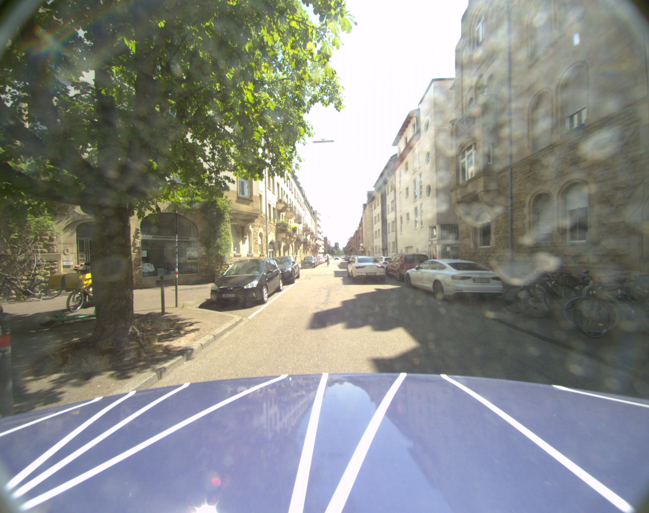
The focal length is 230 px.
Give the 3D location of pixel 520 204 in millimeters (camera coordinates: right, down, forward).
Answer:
(8521, -2270, 10022)

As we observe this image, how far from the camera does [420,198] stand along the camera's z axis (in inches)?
840

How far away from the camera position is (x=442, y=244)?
18.0 metres

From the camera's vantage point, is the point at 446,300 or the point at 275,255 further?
the point at 275,255

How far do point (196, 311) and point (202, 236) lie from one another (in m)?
7.66

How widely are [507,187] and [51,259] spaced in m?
19.4

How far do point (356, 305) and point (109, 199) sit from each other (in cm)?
657

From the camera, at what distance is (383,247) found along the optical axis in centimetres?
3715

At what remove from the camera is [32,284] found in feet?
26.9

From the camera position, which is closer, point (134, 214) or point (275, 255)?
point (134, 214)

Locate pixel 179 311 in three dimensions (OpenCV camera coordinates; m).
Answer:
(-4.36, 1.67, 6.92)

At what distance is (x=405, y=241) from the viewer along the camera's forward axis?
26.2 metres

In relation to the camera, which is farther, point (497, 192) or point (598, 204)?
point (497, 192)

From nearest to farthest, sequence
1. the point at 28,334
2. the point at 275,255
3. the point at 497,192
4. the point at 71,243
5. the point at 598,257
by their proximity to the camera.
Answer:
the point at 28,334
the point at 598,257
the point at 71,243
the point at 497,192
the point at 275,255

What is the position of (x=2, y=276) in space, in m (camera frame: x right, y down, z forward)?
(-11.19, 0.70, 8.04)

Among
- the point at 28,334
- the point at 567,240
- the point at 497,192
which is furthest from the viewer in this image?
the point at 497,192

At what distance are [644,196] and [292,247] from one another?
3547cm

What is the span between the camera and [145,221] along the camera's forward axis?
16.2 feet

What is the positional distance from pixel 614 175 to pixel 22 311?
18.4 m

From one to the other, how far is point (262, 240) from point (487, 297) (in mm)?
19295

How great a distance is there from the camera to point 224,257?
45.3 feet

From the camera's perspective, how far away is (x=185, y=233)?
48.2 feet

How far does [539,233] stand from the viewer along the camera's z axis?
30.7 ft
